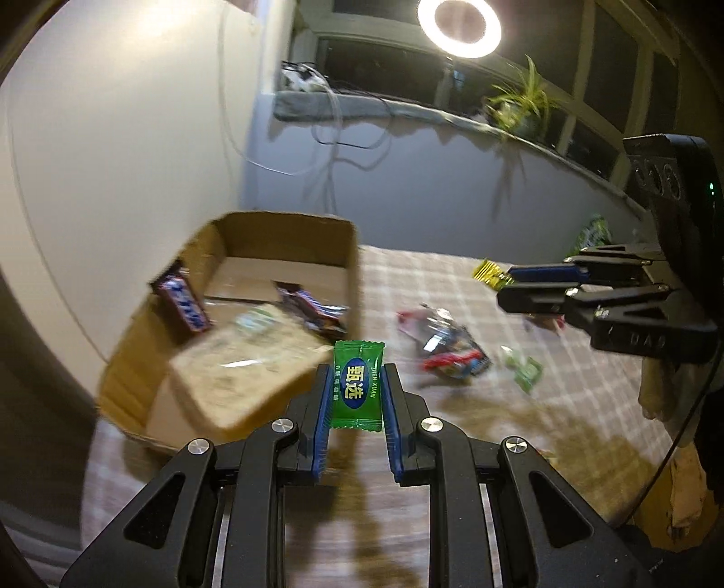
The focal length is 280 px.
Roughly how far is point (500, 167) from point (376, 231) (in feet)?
1.40

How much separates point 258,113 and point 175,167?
391 mm

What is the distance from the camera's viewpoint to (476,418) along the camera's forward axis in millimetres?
211

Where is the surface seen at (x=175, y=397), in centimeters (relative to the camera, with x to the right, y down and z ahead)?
(-14.6, 7.8, 18.1)

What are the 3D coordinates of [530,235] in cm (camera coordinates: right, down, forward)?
(60.3, -22.7, 81.6)

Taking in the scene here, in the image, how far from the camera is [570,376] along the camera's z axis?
254mm

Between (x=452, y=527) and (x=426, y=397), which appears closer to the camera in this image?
(x=452, y=527)

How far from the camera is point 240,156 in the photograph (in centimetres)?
51.6

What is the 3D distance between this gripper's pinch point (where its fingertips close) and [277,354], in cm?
7.9

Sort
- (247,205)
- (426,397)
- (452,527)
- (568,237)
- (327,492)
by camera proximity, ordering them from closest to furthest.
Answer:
(452,527)
(327,492)
(426,397)
(247,205)
(568,237)

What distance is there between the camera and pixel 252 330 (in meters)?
0.20

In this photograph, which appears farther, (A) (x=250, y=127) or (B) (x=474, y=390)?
(A) (x=250, y=127)

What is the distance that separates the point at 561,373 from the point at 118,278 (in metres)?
0.49

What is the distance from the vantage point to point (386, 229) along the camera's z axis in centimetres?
79.8

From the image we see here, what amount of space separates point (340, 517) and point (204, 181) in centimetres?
47.4

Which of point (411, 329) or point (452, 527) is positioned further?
point (411, 329)

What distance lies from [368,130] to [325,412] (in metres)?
0.69

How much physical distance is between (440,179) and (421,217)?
0.13 m

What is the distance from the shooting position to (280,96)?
1.702 feet

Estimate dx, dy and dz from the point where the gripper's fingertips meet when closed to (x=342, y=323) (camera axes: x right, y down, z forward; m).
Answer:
(-0.013, -0.014, 0.135)

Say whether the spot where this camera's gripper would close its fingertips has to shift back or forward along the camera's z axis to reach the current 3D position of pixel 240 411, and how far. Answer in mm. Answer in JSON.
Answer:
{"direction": "forward", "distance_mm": 22}

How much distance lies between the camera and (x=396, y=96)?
113.3 centimetres

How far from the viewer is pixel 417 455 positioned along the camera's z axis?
0.07 metres

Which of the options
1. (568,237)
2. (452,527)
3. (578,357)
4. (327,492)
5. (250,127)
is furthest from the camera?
(568,237)

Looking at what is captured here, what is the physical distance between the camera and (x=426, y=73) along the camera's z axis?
40.74 inches

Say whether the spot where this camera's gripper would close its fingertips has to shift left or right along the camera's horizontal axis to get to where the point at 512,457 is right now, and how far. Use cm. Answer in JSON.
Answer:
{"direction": "right", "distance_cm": 4.4}

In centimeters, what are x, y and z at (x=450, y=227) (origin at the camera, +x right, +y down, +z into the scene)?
(28.7, -22.4, 79.6)
